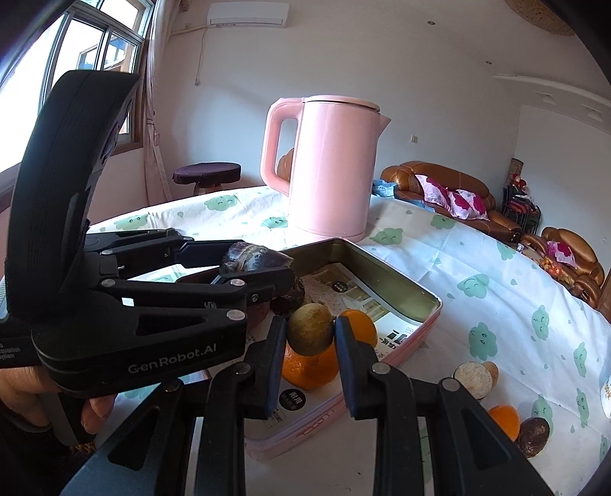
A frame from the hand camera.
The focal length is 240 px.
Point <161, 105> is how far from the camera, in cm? Around 161.4 cm.
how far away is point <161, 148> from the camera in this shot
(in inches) Around 73.4 in.
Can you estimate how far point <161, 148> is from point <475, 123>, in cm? Around 415.0 cm.
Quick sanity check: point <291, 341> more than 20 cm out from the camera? Nope.
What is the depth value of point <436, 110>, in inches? Around 87.7 in.
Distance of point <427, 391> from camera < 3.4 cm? Nope.
